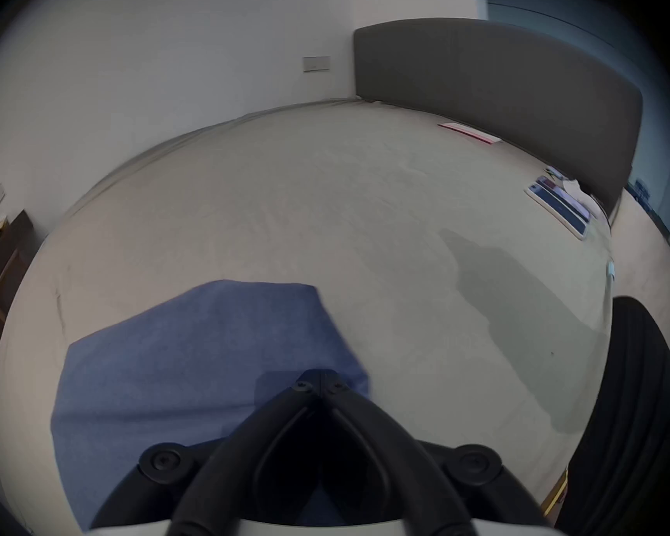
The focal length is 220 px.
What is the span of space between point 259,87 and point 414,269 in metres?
1.312

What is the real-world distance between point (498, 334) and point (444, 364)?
5.9 cm

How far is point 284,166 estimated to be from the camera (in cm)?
36.3

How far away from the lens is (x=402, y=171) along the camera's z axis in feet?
1.095

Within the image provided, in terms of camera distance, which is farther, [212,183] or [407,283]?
[212,183]

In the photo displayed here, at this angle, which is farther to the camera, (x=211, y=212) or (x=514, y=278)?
(x=211, y=212)

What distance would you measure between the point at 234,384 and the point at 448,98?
3.776 feet

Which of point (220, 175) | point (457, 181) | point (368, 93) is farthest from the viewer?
point (368, 93)

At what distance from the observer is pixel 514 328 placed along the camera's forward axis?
5.68 inches

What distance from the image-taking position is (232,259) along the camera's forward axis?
0.689 ft

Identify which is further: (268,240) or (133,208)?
(133,208)

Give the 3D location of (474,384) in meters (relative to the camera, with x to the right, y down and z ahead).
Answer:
(0.098, 0.079, 0.120)

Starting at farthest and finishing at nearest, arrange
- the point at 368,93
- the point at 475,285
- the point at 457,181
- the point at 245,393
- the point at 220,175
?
1. the point at 368,93
2. the point at 220,175
3. the point at 457,181
4. the point at 475,285
5. the point at 245,393

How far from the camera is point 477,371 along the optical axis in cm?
12.6

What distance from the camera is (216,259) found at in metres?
0.211

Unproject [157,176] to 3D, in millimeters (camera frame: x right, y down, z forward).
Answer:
(-498, -266, 456)

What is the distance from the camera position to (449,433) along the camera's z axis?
0.330ft

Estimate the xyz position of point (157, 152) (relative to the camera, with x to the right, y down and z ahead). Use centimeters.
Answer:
(-80.6, -54.7, 70.7)

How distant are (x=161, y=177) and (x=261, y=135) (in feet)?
1.036

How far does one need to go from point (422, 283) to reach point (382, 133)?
49.7 cm

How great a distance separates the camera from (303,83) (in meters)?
1.001

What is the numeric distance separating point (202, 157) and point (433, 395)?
682 millimetres

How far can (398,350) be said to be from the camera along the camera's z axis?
0.143 metres
